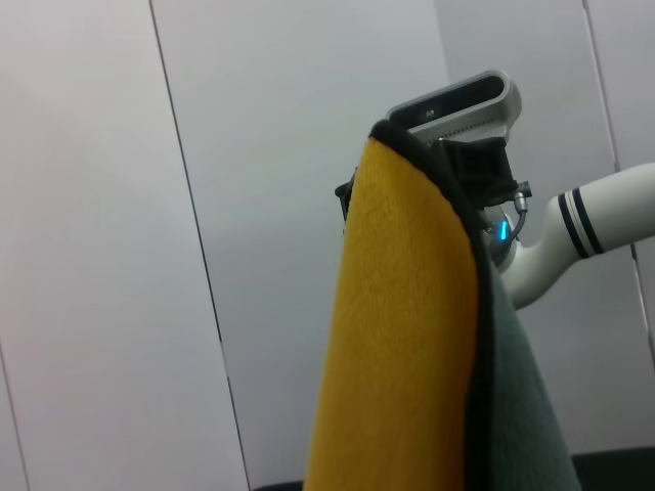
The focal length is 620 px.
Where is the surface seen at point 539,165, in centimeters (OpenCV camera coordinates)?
(35.1, -13.4, 100.6)

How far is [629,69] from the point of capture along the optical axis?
110.0 centimetres

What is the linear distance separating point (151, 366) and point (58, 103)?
0.313 m

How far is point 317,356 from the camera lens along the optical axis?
0.863 metres

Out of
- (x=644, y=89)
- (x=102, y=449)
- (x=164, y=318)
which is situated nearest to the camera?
(x=102, y=449)

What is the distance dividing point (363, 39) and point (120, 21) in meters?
0.318

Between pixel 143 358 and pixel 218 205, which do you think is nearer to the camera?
pixel 143 358

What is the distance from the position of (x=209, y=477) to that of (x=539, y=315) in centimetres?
47.5

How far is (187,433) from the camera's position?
0.770 metres

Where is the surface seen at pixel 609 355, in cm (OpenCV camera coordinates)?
(37.5, 13.9, 81.8)

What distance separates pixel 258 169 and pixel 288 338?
23.9 cm

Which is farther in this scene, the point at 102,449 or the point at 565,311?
the point at 565,311

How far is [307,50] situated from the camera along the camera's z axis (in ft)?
2.796

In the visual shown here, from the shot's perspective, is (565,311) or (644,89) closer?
(565,311)

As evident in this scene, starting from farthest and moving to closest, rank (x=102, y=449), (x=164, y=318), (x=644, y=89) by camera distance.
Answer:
(x=644, y=89) → (x=164, y=318) → (x=102, y=449)

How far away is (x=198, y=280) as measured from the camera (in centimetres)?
85.5

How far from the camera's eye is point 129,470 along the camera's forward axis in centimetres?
66.6

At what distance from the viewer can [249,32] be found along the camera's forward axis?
34.01 inches

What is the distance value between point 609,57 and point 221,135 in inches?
27.78

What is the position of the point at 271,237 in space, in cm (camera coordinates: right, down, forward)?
(-6.8, -1.5, 86.8)

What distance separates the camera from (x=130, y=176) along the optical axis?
30.28 inches

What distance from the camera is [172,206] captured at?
32.89 inches

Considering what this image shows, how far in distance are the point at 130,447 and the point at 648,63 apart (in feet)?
3.389
